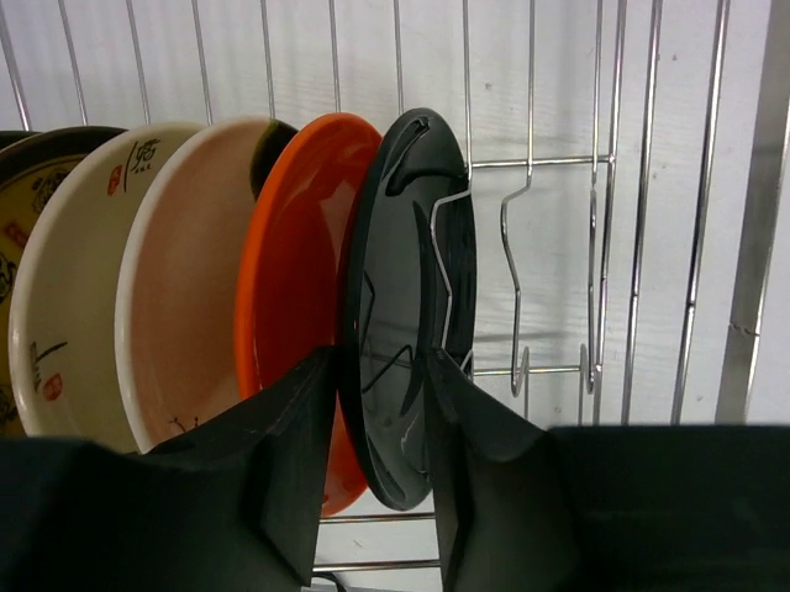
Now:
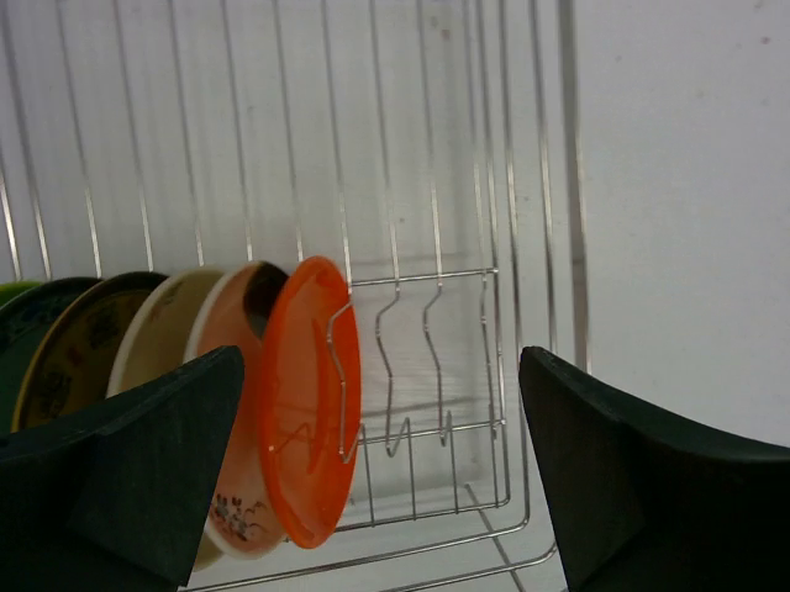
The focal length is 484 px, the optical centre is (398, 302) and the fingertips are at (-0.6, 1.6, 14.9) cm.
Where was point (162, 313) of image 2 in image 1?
[129, 184]
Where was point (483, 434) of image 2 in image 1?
[570, 381]
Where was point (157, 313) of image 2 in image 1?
[122, 183]
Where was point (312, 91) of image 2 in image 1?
out of view
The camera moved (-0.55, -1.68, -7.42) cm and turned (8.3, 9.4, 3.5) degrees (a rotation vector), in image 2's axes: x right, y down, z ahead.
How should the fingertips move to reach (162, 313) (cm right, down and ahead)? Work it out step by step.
Same point in image 1: (129, 184)
Lens distortion: small
Without the rotation = (129, 184) rotated by (-8.3, -9.4, -3.5) degrees = (16, 268)
Parallax in x = 16 - 162 = -146 px
Pixels from centre = 16 - 398 = -382 px
Depth = (focal length * move right - pixels from centre * move ahead) / parallax = (484 * (-0.55) - (-382) * (-7.42)) / (-146) = (-266.2 - 2834.44) / (-146) = -3100.64 / (-146) = 21.2 cm
Right of the camera = (x - centre x) * depth / focal length = (162 - 398) * 21.2 / 484 = -10.3 cm
Down from the camera = (y - centre y) * depth / focal length = (313 - 302) * 21.2 / 484 = 0.5 cm
From the fingertips = (right, down, depth) - fingertips = (-10.3, 0.5, 21.2) - (-0.6, 1.6, 14.9) = (-9.7, -1.1, 6.3) cm
Between the fingers? no
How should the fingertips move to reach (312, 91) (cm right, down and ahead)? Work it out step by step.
Same point in image 1: out of view, so can't triangulate
Depth: about 31.1 cm
Right of the camera = (x - centre x) * depth / focal length = (312 - 398) * 31.1 / 484 = -5.5 cm
Down from the camera = (y - centre y) * depth / focal length = (91 - 302) * 31.1 / 484 = -13.6 cm
From the fingertips = (right, down, depth) - fingertips = (-5.5, -13.6, 31.1) - (-0.6, 1.6, 14.9) = (-4.9, -15.2, 16.2) cm
Between the fingers? no
